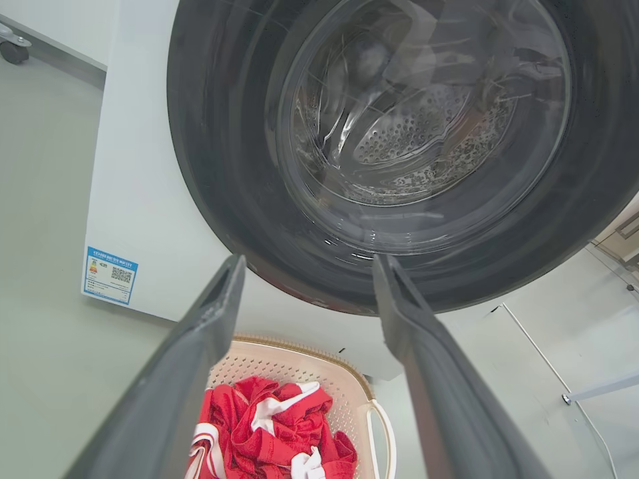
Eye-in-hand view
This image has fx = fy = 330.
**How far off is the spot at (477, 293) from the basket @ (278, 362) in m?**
0.307

